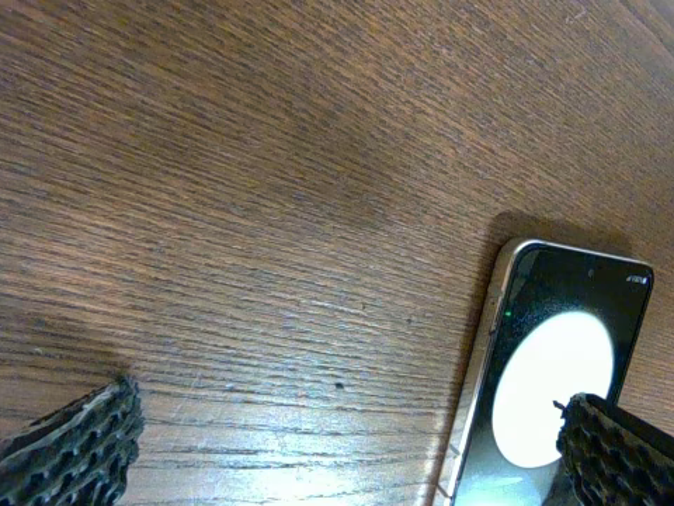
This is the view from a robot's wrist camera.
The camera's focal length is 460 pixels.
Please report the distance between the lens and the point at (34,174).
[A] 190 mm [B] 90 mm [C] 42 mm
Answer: B
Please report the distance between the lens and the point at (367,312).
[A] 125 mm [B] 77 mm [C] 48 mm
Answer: A
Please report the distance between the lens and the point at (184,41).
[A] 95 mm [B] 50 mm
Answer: A
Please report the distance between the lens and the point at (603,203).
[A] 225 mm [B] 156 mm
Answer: B
